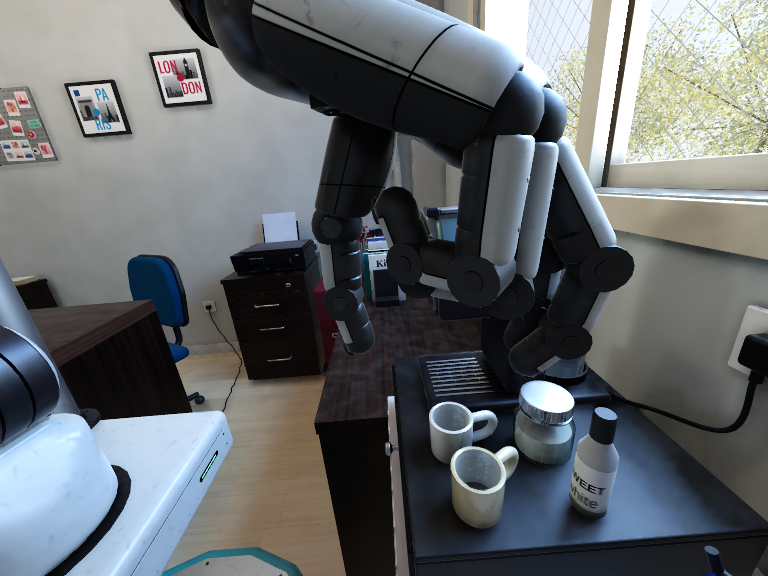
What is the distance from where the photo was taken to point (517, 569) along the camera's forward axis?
0.283 meters

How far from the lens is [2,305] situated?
393 mm

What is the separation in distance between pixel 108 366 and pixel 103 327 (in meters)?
0.121

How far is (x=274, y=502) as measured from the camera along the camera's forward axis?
3.860ft

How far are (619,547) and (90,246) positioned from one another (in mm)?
2887

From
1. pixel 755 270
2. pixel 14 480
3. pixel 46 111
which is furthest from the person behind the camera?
pixel 46 111

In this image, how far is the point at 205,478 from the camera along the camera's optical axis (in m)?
0.429

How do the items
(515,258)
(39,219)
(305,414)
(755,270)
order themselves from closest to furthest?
(515,258)
(755,270)
(305,414)
(39,219)

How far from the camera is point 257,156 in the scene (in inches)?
74.50

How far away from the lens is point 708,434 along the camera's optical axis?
0.423 metres

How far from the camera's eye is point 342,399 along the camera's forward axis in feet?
2.424

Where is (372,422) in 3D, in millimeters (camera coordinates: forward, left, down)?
(676, 26, 302)

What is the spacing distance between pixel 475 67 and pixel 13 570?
1.656 ft

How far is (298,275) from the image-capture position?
167.9 centimetres

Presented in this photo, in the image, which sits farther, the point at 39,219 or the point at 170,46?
the point at 39,219

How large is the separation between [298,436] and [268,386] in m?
0.513

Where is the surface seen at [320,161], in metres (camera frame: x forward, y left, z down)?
(1.911, 0.403, -0.803)

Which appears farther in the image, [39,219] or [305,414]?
[39,219]

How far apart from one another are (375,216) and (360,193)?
2.04 inches

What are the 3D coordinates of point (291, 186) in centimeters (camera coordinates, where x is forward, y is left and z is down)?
(195.6, 60.1, -66.0)

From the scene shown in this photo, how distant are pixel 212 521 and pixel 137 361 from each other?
662 mm

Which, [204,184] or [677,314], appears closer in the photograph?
[677,314]

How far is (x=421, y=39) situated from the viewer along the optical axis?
82 millimetres
